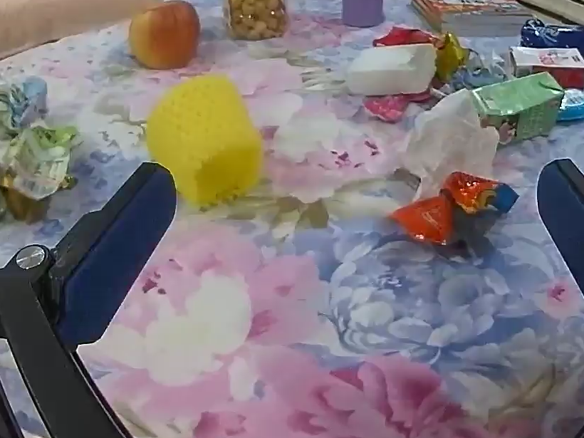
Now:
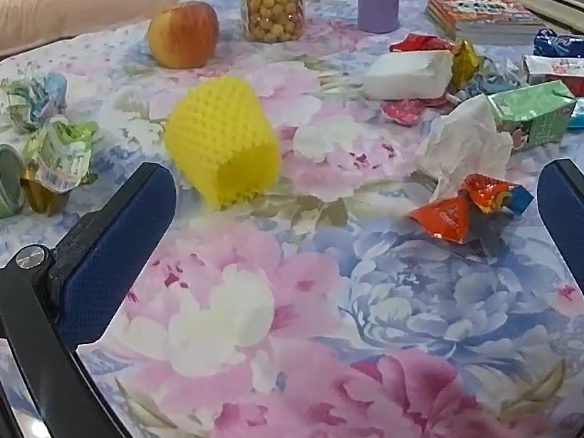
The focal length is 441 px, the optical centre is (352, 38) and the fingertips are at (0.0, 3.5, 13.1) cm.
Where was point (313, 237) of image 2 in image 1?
[292, 239]
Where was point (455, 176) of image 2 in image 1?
[438, 174]
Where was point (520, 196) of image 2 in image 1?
[505, 195]
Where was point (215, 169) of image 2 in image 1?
[195, 171]
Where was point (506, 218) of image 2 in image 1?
[492, 216]
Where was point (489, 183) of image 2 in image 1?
[472, 181]
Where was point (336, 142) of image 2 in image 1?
[318, 141]
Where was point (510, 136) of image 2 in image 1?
[496, 131]
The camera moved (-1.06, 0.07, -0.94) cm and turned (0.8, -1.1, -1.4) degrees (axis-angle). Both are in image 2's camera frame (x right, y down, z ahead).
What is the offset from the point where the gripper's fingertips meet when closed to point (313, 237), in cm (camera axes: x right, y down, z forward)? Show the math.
Match in image 1: (292, 239)
Lens distortion: too large to triangulate
Depth ≈ 26.4 cm
Right of the camera ≈ -2.6 cm
Down from the camera ≈ 12.8 cm
From the fingertips = (right, down, depth) − fingertips = (-2.6, 12.8, 26.4) − (0.0, 3.5, 13.1) = (-2.6, 9.3, 13.3) cm
Between the fingers? no
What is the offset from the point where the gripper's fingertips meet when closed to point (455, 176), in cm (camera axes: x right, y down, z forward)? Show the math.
Match in image 1: (438, 174)
Lens distortion: too large to triangulate
Depth ≈ 29.6 cm
Right of the camera ≈ 7.3 cm
Down from the camera ≈ 9.7 cm
From the fingertips = (right, down, depth) − fingertips = (7.3, 9.7, 29.6) − (0.0, 3.5, 13.1) = (7.3, 6.2, 16.5) cm
Between the fingers? no
